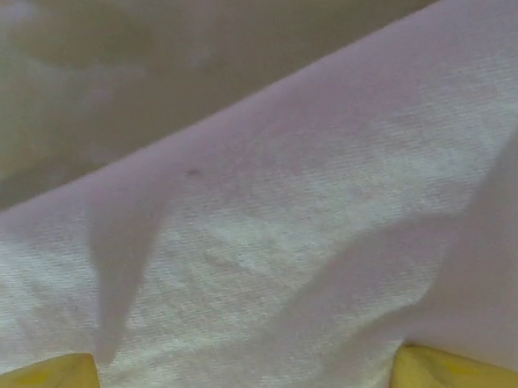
The sideways and vertical offset from the gripper's axis to the white shirt seen at (328, 252) is 17 mm to the right and 23 mm up.
In the pointing direction, the distance still to close between the jaws and the white shirt seen at (328, 252) is 10 mm.
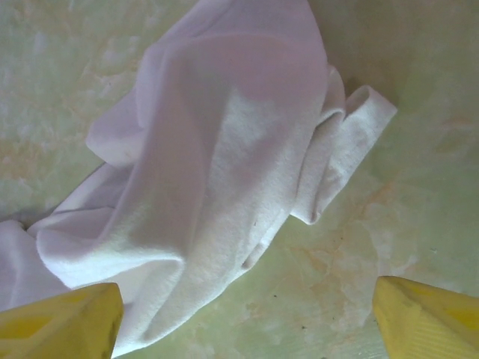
The sideways and vertical offset from the gripper's axis to the shirt seen at (224, 164) is 9 mm to the left and 27 mm up.
In the pointing direction, the distance still to close between the jaws and the shirt seen at (224, 164) is 42 mm.
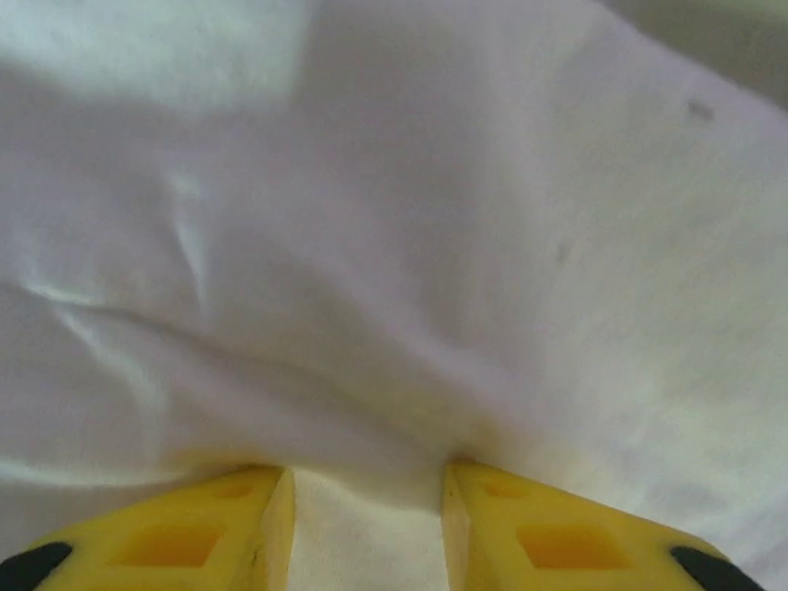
The sideways and vertical offset from the gripper's axis to the white shirt seen at (375, 190) is 1 mm to the right and 43 mm up.
In the pointing direction, the distance still to close between the jaws and the white shirt seen at (375, 190) is 11 mm.
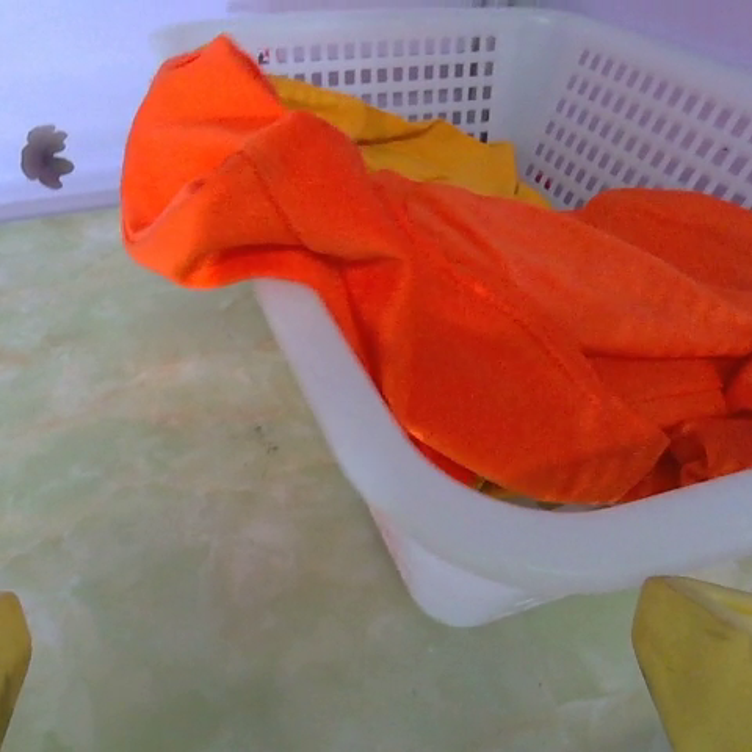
The sideways and vertical offset from the gripper's axis to the yellow cloth seen at (439, 149) is 68 mm to the right and 44 mm up.
In the pointing direction, the distance still to close between the jaws and the white plastic lattice basket seen at (502, 549) is 15 mm.
